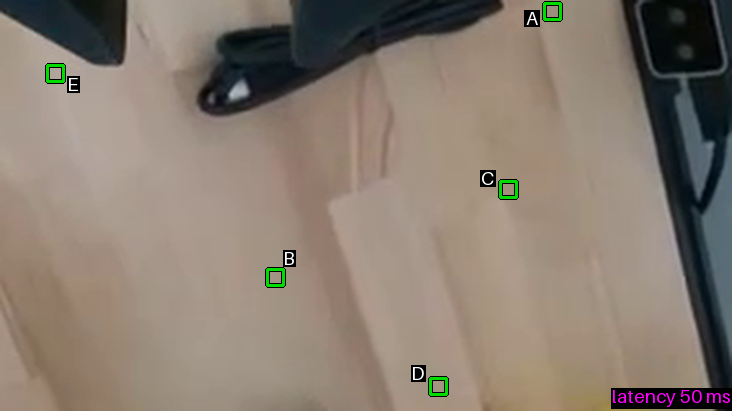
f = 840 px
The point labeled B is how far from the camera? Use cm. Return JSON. {"value_cm": 37}
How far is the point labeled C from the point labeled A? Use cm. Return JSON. {"value_cm": 9}
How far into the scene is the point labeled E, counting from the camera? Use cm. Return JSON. {"value_cm": 31}
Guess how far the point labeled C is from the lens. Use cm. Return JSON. {"value_cm": 43}
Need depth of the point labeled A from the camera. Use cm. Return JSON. {"value_cm": 42}
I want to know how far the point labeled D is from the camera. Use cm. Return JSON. {"value_cm": 42}
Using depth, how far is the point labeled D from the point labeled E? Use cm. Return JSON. {"value_cm": 24}
